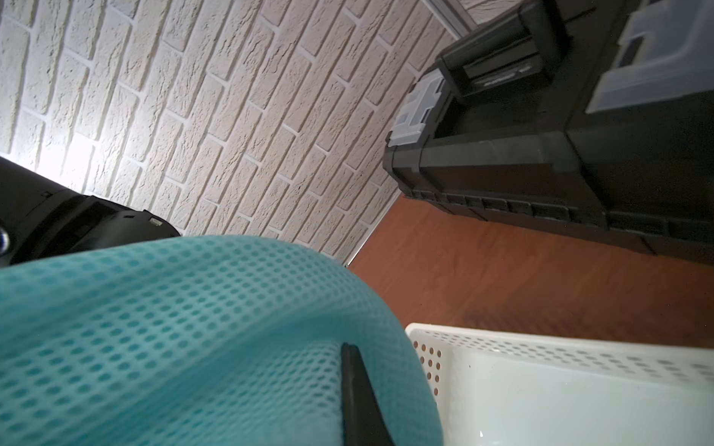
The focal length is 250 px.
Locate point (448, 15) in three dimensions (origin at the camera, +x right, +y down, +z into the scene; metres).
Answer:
(0.210, -0.448, 0.593)

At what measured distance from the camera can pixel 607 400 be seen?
9.79 inches

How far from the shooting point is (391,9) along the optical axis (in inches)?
22.95

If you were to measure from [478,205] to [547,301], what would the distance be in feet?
0.425

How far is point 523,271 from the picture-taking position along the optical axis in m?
0.352

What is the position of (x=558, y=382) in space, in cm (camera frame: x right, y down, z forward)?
(20.6, 15.3, 28.0)

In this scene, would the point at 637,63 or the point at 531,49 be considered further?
the point at 531,49

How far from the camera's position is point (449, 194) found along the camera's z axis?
365 millimetres

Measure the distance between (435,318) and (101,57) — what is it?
804 millimetres

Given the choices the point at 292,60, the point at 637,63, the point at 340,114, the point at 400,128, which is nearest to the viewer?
the point at 637,63

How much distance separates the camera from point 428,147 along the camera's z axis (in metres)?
0.339

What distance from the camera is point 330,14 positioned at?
557 mm

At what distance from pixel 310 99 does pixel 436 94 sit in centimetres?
35.7

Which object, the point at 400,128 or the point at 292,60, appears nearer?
the point at 400,128

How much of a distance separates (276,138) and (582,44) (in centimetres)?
57.6

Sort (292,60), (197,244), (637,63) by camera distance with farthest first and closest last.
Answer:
(292,60) → (637,63) → (197,244)

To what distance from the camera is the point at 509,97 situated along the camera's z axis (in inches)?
10.94

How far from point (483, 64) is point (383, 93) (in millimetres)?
407

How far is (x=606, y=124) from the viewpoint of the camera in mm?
175

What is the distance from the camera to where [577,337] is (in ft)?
0.926

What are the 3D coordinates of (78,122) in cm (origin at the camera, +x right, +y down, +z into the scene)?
(-61.4, -20.7, 52.1)

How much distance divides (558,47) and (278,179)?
1.949ft

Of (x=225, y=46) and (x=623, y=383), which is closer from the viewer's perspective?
(x=623, y=383)
